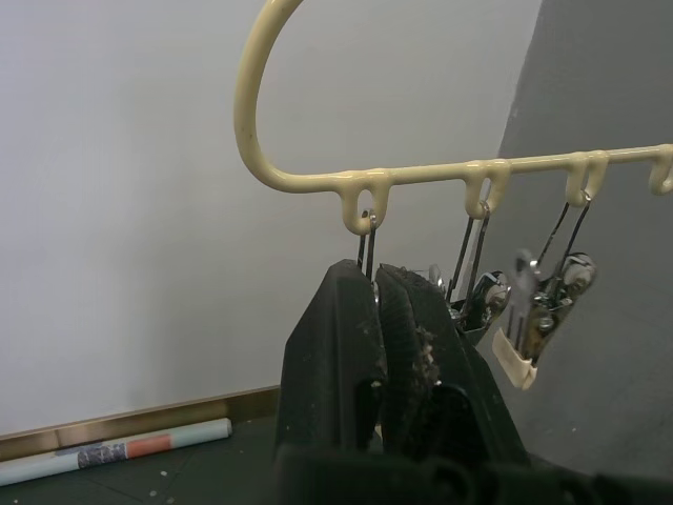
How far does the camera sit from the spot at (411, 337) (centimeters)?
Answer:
~7.1 cm
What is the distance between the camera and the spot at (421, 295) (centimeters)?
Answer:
~8.1 cm
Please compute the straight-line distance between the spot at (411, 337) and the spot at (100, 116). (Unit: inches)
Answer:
~25.9 in
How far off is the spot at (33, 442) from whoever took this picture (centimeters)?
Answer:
~82.9 cm
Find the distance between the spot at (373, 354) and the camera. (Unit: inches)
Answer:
~2.6 in
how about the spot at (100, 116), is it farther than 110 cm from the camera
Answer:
no
